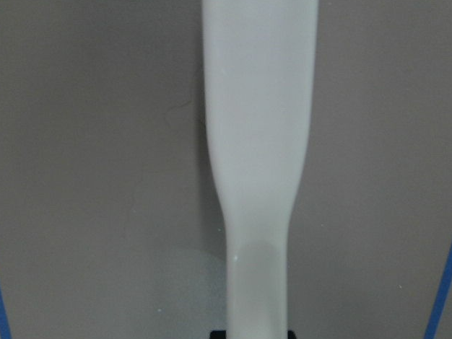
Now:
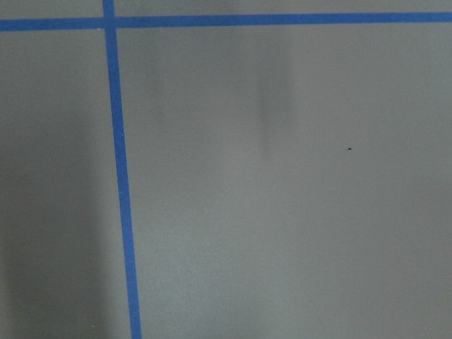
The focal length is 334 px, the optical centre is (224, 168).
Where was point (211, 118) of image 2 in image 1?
out of view
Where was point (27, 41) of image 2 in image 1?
out of view
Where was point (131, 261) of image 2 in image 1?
out of view
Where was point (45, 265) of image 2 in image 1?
[369, 219]
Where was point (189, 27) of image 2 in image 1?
out of view
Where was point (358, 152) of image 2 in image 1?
out of view
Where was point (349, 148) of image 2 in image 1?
out of view
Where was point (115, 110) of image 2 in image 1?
out of view
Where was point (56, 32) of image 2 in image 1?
out of view
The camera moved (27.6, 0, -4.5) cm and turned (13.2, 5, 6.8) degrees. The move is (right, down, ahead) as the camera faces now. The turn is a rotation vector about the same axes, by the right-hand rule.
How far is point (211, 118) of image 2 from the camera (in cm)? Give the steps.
In image 1: out of view, so can't triangulate
Depth ~ 32.4 cm
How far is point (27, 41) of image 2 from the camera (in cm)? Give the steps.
In image 1: out of view, so can't triangulate
Depth ~ 29.8 cm
